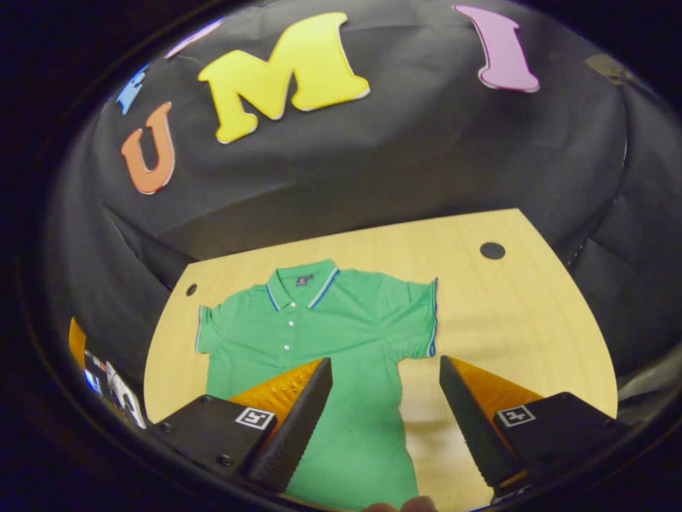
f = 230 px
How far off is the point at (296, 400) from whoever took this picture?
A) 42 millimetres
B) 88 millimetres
B
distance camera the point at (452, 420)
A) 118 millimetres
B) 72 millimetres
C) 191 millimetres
C
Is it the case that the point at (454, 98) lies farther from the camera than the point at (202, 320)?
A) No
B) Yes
A
